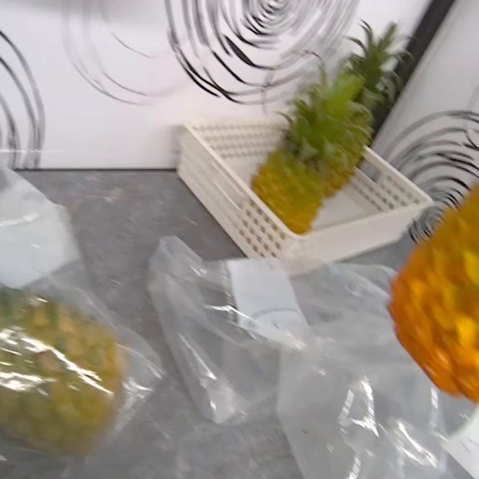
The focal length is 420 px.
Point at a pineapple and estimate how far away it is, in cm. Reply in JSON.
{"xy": [323, 145], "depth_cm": 47.1}
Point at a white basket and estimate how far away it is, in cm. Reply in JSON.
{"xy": [373, 200], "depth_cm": 73.6}
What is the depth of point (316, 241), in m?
0.52
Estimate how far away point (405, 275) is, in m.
0.24
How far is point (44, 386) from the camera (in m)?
0.27
